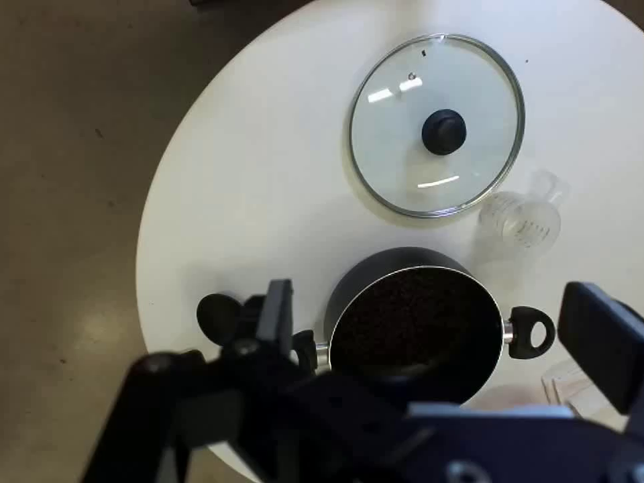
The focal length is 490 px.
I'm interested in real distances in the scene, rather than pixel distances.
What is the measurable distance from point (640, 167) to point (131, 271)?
4.101 ft

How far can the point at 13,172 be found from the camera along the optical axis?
4.302ft

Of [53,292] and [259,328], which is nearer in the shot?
[259,328]

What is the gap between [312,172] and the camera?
2.236 feet

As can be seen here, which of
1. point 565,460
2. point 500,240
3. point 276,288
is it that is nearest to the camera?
point 565,460

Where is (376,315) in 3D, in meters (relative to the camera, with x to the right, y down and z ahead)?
(0.081, 0.109, 0.723)

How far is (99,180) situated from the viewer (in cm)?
133.3

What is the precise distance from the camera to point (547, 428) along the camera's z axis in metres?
0.092

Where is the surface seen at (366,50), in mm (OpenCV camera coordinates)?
(58, -248, 638)

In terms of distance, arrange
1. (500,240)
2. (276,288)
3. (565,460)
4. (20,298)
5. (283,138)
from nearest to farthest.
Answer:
(565,460) < (276,288) < (283,138) < (500,240) < (20,298)

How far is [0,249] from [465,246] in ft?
4.161

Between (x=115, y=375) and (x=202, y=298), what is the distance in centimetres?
97.8

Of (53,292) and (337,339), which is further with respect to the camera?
(53,292)

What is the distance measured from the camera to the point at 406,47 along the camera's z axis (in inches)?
25.19

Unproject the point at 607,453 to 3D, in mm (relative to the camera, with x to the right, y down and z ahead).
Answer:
(50, 37, 85)

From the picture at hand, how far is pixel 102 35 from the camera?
48.24 inches

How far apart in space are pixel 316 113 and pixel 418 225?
8.60 inches

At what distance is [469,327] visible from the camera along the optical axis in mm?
714

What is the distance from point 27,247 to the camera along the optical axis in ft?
4.517

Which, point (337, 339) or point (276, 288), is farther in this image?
point (337, 339)

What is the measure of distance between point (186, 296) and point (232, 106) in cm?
27.8

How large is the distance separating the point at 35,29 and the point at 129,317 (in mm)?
790

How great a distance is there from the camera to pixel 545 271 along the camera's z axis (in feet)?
2.507
